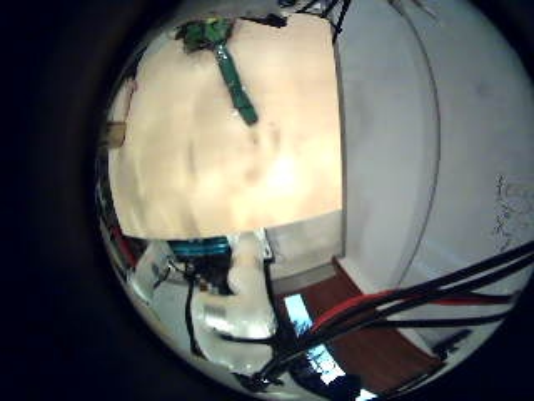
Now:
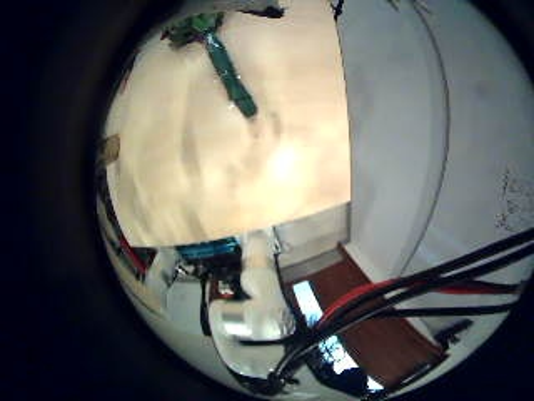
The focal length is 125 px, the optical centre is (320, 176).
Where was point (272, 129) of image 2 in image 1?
[271, 138]
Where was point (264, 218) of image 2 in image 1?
[257, 219]
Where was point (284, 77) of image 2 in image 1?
[284, 91]
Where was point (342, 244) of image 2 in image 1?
[337, 258]
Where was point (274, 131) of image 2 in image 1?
[273, 140]
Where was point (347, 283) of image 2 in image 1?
[341, 297]
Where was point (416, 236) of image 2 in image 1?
[411, 250]
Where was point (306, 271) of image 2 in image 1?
[298, 284]
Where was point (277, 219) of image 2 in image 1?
[270, 221]
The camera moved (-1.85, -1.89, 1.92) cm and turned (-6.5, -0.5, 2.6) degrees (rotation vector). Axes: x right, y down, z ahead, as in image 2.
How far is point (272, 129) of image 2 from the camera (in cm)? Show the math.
In image 1: (271, 138)
Lens distortion: small
With the camera's turn undone = (271, 138) rotated by (6.5, 0.5, -2.6) degrees = (268, 124)
Disparity in y = 124 - 129 = -5 px, too small to triangulate
Depth by eye ≈ 28.1 cm
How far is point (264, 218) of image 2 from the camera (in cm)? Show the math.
In image 1: (257, 219)
Lens distortion: too large to triangulate
Depth by eye ≈ 33.5 cm
